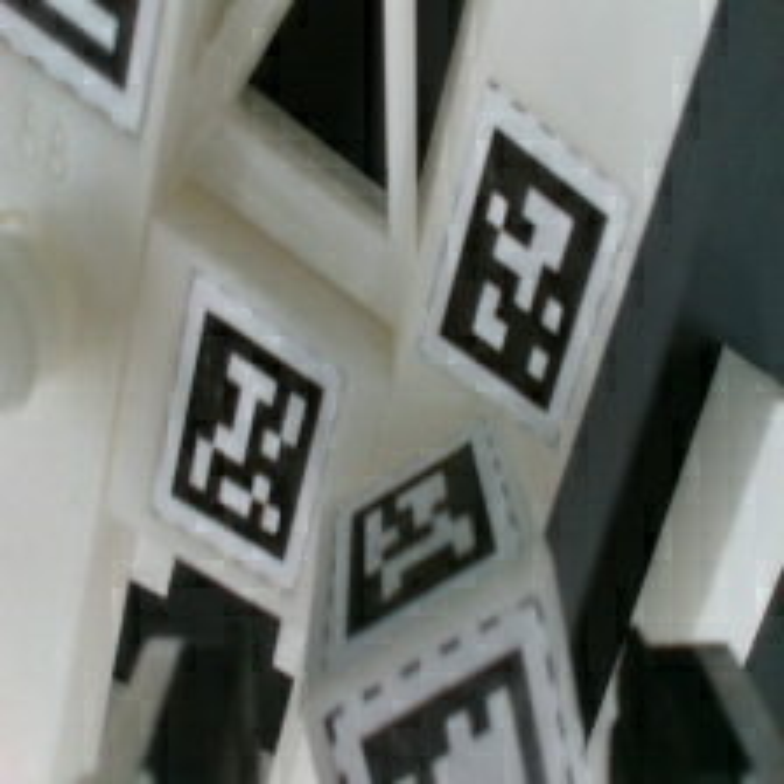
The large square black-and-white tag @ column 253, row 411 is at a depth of 97 millimetres.
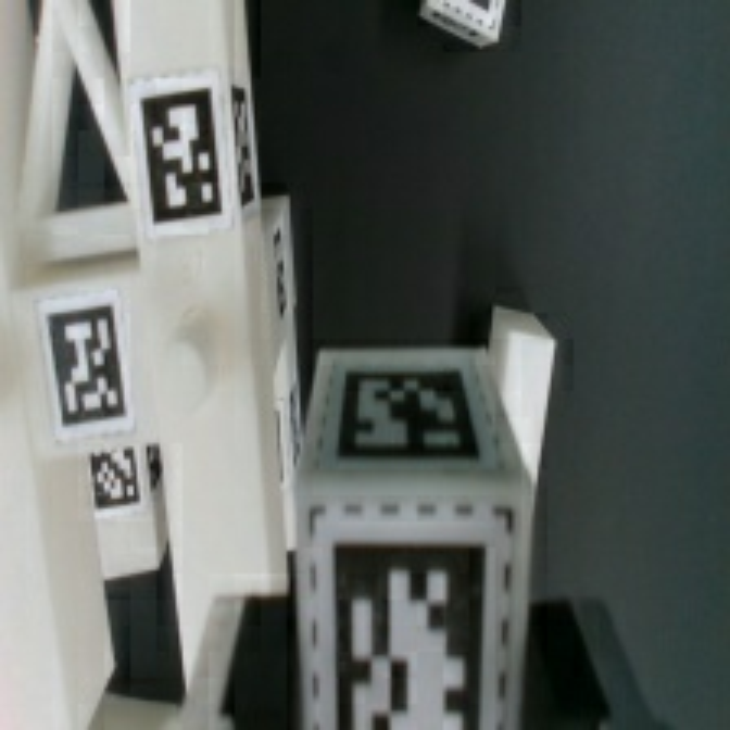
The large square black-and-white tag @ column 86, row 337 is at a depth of 156 millimetres.
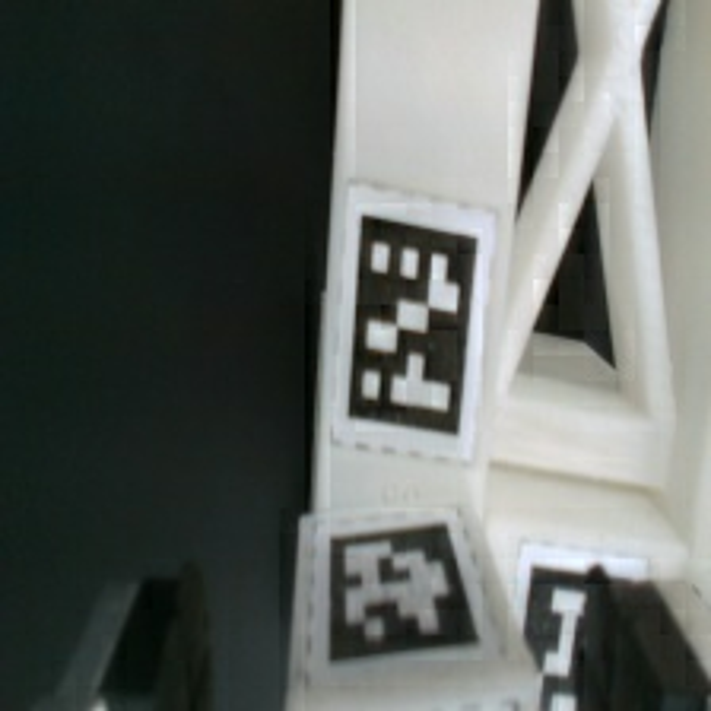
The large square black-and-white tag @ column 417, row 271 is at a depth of 82 millimetres.
